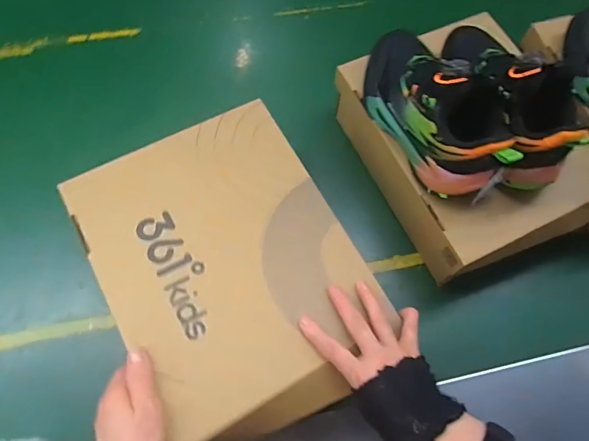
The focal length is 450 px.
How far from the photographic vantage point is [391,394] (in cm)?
38.4

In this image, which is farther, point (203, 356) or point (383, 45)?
point (383, 45)

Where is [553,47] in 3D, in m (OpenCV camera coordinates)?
(0.351, -0.235, 0.576)

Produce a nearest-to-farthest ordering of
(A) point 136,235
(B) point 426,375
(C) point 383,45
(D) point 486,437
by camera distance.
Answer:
(D) point 486,437 < (B) point 426,375 < (A) point 136,235 < (C) point 383,45

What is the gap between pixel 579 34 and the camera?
0.543m

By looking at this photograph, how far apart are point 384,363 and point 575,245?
1.275ft

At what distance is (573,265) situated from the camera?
2.038 feet

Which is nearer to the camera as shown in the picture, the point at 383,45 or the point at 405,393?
the point at 405,393

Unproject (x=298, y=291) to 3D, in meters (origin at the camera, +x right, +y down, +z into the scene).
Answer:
(0.005, 0.072, 0.453)

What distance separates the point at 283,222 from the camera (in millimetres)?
476

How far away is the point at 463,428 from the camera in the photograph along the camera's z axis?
1.185 feet

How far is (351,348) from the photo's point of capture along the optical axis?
1.391ft

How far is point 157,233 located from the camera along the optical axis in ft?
1.519

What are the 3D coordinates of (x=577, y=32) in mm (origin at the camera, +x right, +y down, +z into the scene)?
(366, -244, 548)

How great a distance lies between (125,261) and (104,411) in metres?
0.135

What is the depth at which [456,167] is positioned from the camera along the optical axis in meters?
0.451

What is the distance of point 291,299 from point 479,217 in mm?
234

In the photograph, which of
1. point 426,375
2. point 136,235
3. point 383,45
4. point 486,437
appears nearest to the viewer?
point 486,437

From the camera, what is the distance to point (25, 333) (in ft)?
1.853

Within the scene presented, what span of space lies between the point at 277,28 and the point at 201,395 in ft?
1.900

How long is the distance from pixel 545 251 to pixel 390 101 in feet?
1.018

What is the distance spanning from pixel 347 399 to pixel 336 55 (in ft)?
1.753

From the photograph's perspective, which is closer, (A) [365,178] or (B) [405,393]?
(B) [405,393]
